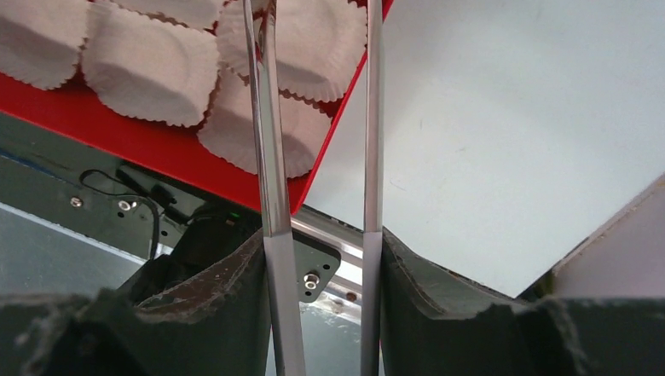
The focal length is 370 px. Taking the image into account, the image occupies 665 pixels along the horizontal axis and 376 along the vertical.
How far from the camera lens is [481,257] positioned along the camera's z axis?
312 millimetres

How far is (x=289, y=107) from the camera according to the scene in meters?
0.255

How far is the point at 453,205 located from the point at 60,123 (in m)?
0.274

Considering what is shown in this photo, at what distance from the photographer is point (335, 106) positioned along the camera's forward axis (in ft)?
0.779

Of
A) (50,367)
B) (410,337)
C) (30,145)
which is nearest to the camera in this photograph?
(50,367)

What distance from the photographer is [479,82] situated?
236 mm

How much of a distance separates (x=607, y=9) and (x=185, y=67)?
0.257 m

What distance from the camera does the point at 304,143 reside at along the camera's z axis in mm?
264

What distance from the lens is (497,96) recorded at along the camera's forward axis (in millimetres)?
240

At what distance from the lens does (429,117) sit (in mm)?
252

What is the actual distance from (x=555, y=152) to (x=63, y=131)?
31.8cm

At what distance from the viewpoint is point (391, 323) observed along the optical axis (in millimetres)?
101

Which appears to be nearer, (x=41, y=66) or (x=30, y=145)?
(x=41, y=66)

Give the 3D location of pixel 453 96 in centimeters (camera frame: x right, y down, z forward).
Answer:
(7.9, -6.0, 24.2)

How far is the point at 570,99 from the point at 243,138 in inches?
8.62

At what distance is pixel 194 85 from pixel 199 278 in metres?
0.190

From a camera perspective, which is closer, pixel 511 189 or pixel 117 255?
pixel 511 189

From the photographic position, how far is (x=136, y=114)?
0.245 metres

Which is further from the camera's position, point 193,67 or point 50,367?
point 193,67

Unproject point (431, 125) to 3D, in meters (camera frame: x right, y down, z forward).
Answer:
(0.068, -0.043, 0.254)

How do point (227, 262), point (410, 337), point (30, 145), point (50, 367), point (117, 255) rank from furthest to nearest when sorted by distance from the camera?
point (117, 255) → point (30, 145) → point (227, 262) → point (410, 337) → point (50, 367)

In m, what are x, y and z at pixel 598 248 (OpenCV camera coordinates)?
(0.242, 0.055, 0.336)
